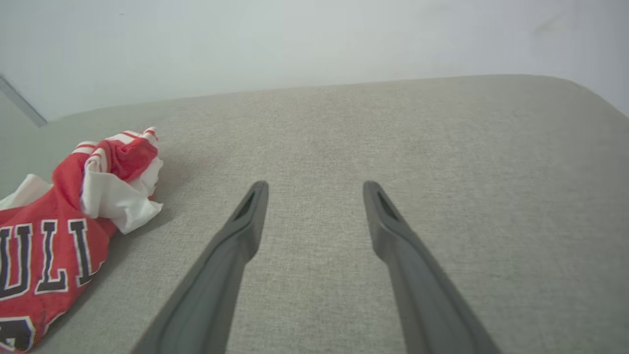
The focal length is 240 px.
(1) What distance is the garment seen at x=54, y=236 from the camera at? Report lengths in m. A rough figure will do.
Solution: 0.19 meters
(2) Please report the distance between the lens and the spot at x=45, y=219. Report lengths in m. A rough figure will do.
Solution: 0.19 meters
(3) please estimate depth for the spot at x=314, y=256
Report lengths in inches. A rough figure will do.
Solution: 8 inches
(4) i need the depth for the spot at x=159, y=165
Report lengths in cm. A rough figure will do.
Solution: 25 centimeters
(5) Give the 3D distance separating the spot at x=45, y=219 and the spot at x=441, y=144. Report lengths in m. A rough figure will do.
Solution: 0.38 meters
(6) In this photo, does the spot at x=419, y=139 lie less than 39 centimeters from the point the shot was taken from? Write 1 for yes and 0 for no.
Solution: 1
